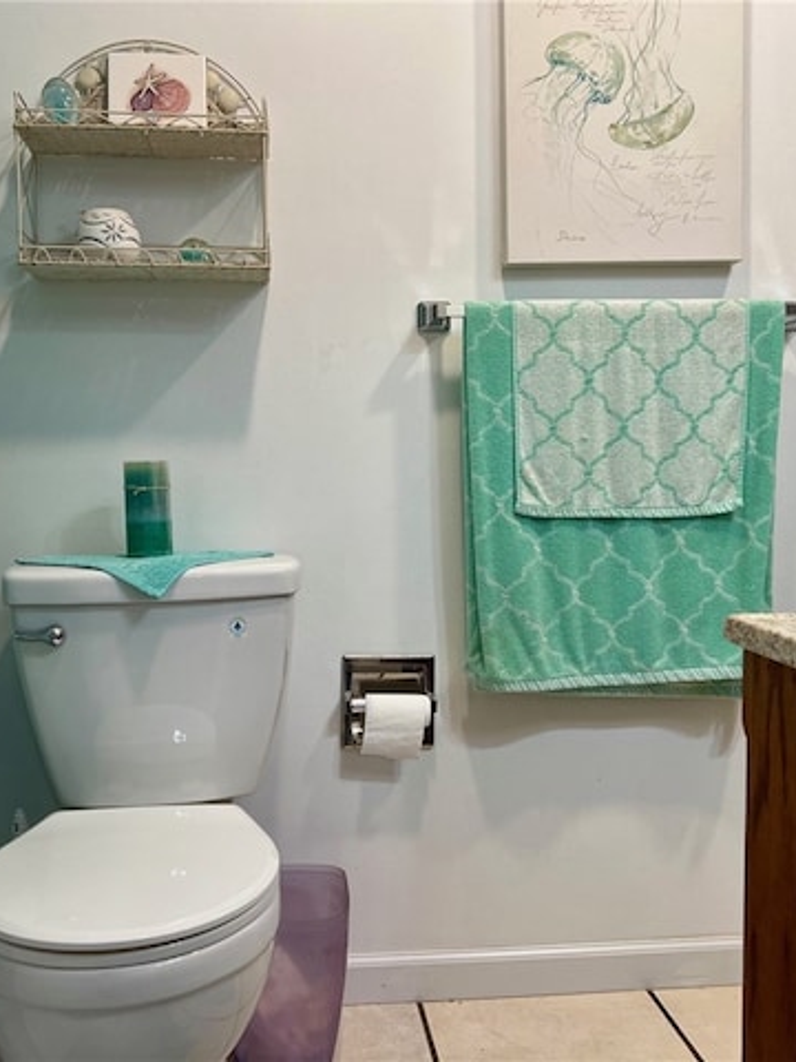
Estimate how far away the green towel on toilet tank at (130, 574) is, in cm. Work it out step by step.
Opposite edges: (17, 563), (273, 555)
True span ~ 38.6 cm
Apparent span = sqrt((273 - 17)**2 + (563 - 555)**2) = 256 px
Focal length ~ 860 px
Distance from the camera = focal length * true span / apparent span = 860 * 38.6 / 256 = 129.7 cm
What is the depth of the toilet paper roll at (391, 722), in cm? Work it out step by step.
Opposite edges: (363, 720), (432, 720)
True span ~ 11.7 cm
Apparent span = 432 - 363 = 69 px
Distance from the camera = focal length * true span / apparent span = 860 * 11.7 / 69 = 145.8 cm
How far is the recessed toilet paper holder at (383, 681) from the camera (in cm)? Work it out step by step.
Opposite edges: (341, 702), (437, 702)
True span ~ 17.1 cm
Apparent span = 437 - 341 = 96 px
Distance from the camera = focal length * true span / apparent span = 860 * 17.1 / 96 = 153.2 cm
